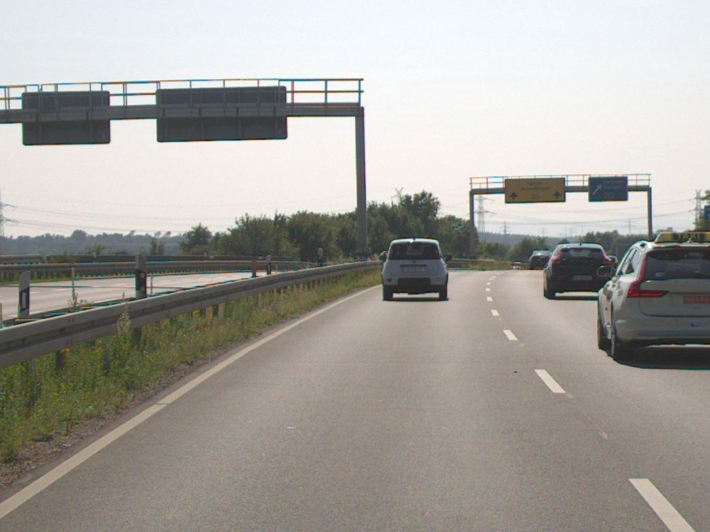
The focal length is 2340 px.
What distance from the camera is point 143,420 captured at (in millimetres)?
18954

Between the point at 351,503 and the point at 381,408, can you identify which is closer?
the point at 351,503

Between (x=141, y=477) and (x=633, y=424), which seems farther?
(x=633, y=424)

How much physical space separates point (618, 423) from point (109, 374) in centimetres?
636

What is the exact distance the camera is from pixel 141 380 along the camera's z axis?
22918 mm

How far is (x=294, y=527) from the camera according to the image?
39.7 ft

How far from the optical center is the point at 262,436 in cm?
1743

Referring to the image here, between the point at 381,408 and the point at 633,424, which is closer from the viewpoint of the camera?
the point at 633,424

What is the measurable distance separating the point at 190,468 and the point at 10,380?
4.55 m

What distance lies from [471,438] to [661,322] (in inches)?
375

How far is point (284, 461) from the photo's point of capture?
1555 cm

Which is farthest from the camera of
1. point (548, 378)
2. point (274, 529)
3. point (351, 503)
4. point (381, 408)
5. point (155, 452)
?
point (548, 378)

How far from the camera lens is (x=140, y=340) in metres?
24.0

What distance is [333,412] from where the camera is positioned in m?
19.7

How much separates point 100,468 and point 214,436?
2543 millimetres

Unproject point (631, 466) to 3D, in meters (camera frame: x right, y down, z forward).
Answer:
(1.82, 1.30, 15.29)

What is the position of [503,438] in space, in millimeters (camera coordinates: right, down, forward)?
(1100, 1269, 17300)

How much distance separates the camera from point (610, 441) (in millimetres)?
16990

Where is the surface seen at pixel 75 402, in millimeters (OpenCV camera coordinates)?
(-2263, 1101, 19043)

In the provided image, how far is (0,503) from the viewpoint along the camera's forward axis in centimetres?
1324

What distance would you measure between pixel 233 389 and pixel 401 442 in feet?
19.8

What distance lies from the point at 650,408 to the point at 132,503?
8.00 m

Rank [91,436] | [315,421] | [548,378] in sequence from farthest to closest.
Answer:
1. [548,378]
2. [315,421]
3. [91,436]
